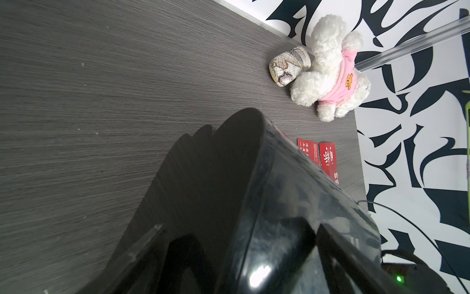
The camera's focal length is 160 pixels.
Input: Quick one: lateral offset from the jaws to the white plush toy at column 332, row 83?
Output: Right: 236 millimeters
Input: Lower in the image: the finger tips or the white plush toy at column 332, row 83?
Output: The finger tips
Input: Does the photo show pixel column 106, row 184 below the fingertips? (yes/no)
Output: No
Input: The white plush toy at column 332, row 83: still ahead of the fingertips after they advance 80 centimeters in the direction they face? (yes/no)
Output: No
